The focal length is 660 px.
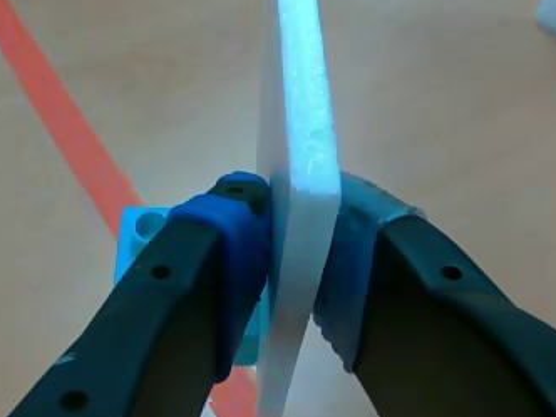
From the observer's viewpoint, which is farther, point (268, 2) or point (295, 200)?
point (268, 2)

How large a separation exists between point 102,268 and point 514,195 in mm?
205

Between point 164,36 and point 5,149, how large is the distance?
0.123 meters

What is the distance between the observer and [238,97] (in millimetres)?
362

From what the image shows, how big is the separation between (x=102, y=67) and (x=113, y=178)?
85 millimetres

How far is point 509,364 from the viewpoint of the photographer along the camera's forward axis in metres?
0.075

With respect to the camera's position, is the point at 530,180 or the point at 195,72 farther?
the point at 195,72

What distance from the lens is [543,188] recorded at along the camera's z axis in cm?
34.4

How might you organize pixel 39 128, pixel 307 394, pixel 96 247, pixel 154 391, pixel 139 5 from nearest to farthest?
1. pixel 154 391
2. pixel 307 394
3. pixel 96 247
4. pixel 39 128
5. pixel 139 5

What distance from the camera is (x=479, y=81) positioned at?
1.291ft

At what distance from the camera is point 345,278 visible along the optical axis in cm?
11.3

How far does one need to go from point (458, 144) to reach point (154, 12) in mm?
200

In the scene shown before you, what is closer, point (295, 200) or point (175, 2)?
point (295, 200)

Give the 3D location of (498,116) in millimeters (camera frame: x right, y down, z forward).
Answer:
(123, -52, 375)

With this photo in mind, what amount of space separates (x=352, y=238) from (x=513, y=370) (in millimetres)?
40

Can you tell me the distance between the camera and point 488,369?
7.8 centimetres

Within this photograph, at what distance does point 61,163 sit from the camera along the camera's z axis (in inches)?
12.57

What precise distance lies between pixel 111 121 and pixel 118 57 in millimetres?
54

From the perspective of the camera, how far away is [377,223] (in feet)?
0.342

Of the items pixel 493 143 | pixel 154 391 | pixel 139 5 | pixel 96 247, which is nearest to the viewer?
pixel 154 391

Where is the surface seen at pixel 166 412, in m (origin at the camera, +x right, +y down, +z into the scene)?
(-0.014, 0.025, 0.083)

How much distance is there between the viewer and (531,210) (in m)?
0.333

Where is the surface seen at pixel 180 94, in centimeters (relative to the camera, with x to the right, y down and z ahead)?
(-5.4, -6.3, 35.9)
